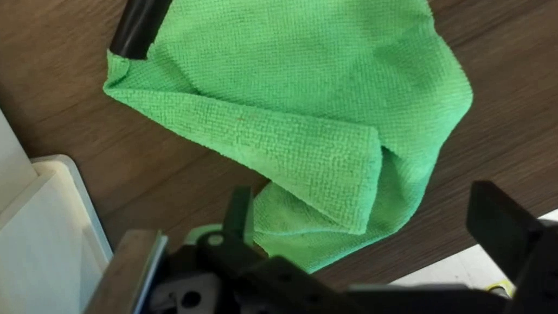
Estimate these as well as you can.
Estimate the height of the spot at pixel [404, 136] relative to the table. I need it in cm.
5.8
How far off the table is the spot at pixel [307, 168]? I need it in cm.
6.4
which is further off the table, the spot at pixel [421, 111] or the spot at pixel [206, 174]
spot at pixel [421, 111]
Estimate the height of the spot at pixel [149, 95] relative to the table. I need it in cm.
2.5
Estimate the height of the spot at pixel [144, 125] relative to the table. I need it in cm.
0.0
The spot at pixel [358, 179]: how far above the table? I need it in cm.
6.9
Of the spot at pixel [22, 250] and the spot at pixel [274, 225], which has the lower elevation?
spot at pixel [274, 225]
